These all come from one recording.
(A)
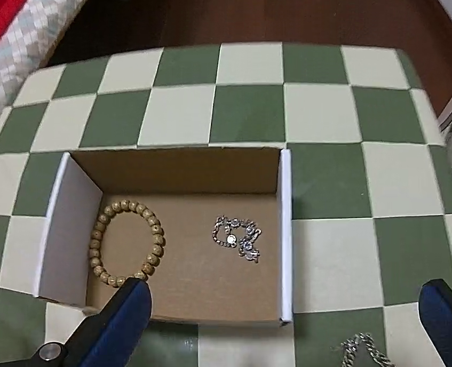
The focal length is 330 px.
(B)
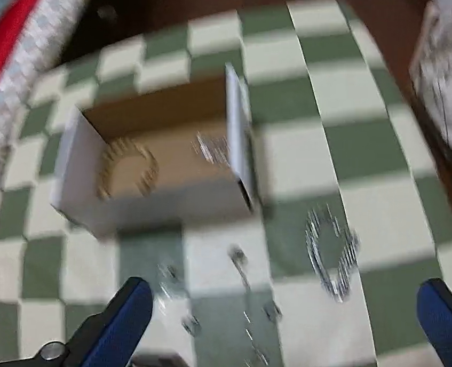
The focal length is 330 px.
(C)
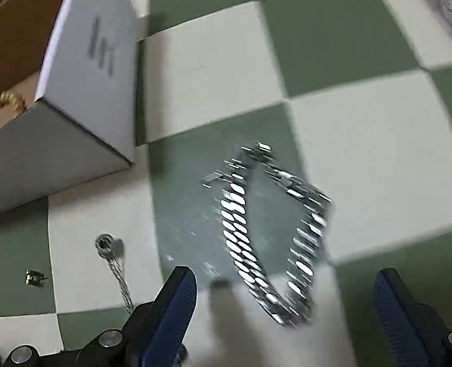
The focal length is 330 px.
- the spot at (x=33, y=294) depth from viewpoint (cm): 17.3
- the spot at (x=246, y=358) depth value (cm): 12.9
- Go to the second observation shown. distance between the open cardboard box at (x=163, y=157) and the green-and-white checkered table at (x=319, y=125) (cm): 17.5
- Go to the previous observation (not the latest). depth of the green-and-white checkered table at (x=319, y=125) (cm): 34.0
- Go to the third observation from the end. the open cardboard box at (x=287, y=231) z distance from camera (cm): 20.4
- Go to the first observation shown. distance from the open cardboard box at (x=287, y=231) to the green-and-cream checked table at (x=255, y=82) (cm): 21.4
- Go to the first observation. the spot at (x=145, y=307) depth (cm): 10.3
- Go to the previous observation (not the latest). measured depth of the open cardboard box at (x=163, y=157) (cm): 36.6
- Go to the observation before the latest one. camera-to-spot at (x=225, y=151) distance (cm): 34.9
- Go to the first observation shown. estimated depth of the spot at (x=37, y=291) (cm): 20.2
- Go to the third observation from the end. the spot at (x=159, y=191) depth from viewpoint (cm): 30.0
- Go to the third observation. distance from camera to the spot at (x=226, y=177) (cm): 15.5
